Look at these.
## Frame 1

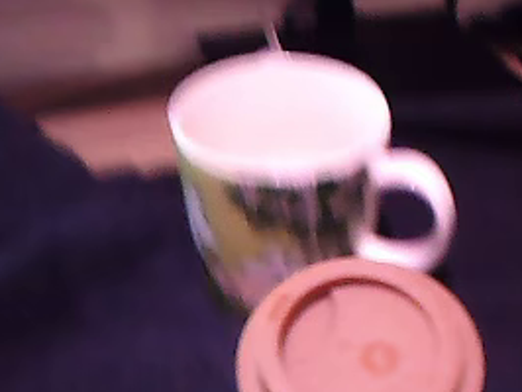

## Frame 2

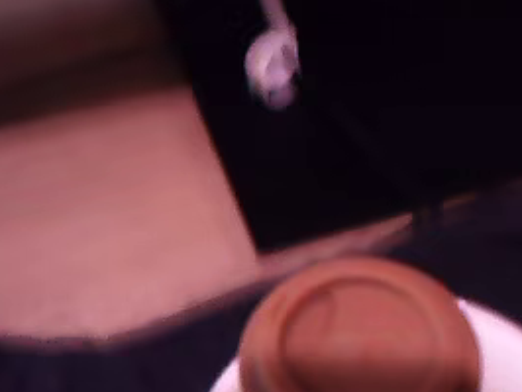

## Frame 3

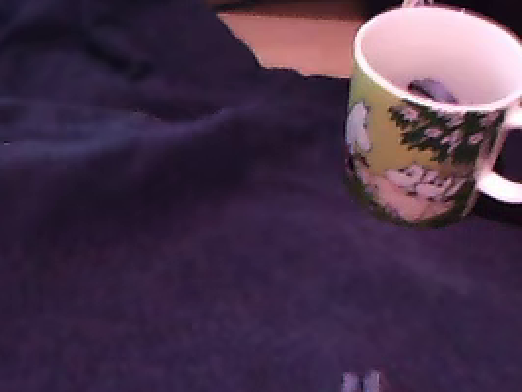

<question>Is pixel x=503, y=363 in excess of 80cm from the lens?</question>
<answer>no</answer>
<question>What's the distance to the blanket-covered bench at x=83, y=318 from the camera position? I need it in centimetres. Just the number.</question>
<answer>35.4</answer>
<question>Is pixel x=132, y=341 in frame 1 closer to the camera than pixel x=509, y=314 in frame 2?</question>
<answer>no</answer>
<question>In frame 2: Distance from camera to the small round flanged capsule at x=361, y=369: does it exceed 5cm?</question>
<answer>yes</answer>
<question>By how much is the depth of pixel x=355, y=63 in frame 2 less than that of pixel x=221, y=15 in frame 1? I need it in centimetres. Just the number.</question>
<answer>26.7</answer>
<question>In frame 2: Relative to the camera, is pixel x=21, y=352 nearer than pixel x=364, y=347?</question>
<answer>no</answer>
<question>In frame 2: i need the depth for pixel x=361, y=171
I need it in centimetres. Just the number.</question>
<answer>30.6</answer>
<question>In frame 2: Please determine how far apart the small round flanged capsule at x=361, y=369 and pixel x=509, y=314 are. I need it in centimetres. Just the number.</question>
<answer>15.8</answer>
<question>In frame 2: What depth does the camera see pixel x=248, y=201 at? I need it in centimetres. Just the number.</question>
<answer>30.3</answer>
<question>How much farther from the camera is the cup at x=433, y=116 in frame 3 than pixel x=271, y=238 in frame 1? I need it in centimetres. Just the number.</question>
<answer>5.8</answer>
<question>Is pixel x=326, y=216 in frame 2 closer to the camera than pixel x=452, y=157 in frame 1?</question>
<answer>yes</answer>
